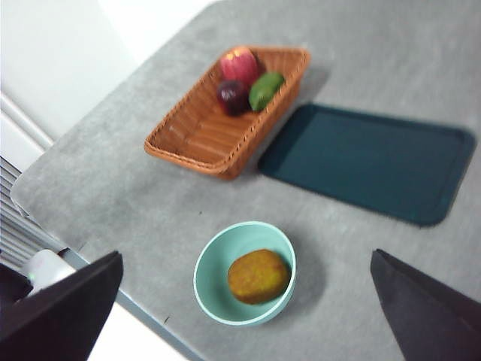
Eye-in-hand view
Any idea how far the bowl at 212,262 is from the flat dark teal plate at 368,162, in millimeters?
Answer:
253 mm
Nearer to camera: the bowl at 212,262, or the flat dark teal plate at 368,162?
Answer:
The bowl
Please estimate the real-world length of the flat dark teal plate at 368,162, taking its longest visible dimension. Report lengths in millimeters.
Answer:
267 mm
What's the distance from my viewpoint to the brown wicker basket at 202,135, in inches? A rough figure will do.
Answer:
24 in
